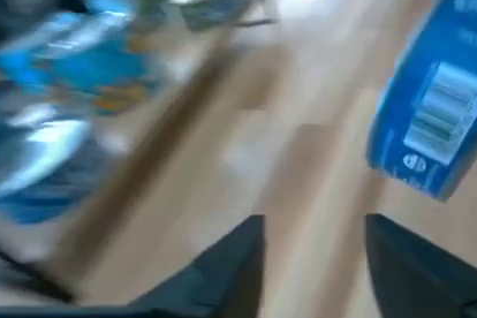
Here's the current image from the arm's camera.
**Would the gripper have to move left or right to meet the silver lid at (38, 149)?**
Left

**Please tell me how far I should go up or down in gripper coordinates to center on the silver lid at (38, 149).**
2.1 cm down

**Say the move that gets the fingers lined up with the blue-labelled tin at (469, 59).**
4.2 cm right, 4.9 cm up

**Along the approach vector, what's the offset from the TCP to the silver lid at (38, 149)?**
15.4 cm

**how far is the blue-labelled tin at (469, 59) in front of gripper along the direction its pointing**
1.4 cm

